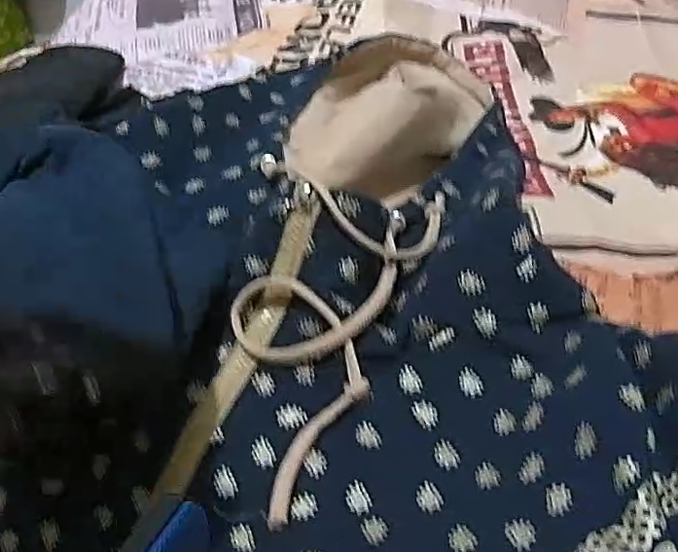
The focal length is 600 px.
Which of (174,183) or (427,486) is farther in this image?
(174,183)

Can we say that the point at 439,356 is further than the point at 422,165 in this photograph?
No

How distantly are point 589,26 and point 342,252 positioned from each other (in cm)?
44.2

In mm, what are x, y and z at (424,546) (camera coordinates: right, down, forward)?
(27, 93, 191)

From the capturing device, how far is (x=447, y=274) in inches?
10.74

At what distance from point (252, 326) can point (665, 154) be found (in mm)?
364

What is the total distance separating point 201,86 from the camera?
0.558m

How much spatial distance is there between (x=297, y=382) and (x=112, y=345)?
0.094 m

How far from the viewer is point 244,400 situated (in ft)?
0.853

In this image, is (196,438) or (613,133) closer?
(196,438)

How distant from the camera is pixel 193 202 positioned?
336 mm

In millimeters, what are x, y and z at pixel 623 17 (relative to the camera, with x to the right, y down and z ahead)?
(292, -291, 557)

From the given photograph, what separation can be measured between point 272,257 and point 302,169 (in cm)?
6.4

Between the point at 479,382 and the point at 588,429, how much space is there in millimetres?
62

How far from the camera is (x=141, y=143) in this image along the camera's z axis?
0.335 metres

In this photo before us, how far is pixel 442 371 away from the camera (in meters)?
0.258

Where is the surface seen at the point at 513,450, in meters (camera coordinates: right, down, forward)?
(0.065, 0.066, 0.215)

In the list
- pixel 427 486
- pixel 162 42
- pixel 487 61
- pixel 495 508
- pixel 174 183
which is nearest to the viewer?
pixel 495 508

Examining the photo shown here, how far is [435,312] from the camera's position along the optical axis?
0.267 metres

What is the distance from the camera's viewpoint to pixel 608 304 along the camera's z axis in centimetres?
30.3

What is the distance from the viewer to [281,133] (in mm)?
371

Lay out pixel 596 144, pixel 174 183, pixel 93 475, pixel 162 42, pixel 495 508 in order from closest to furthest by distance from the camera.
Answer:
pixel 495 508
pixel 93 475
pixel 174 183
pixel 596 144
pixel 162 42

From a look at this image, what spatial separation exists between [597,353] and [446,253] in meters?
0.087
